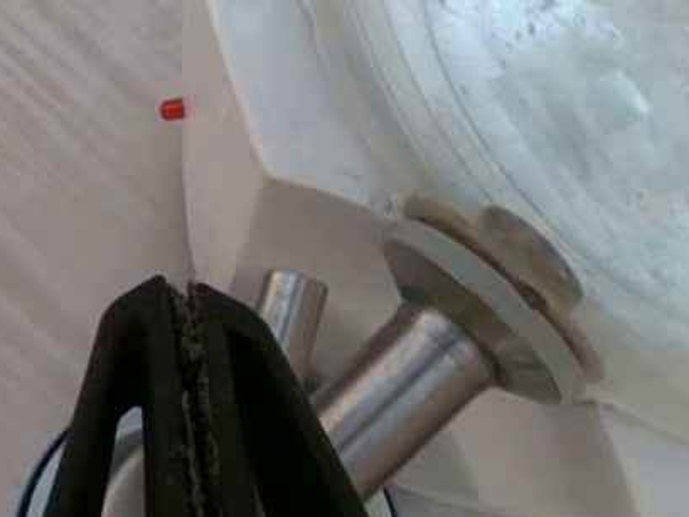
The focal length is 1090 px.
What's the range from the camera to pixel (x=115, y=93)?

15.3 inches.

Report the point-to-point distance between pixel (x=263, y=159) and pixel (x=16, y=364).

9.8 inches.

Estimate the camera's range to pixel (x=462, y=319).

6.1 inches.

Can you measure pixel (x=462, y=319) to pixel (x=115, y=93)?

10.4 inches.

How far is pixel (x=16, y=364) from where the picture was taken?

14.6 inches.

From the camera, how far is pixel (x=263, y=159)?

5.9 inches.

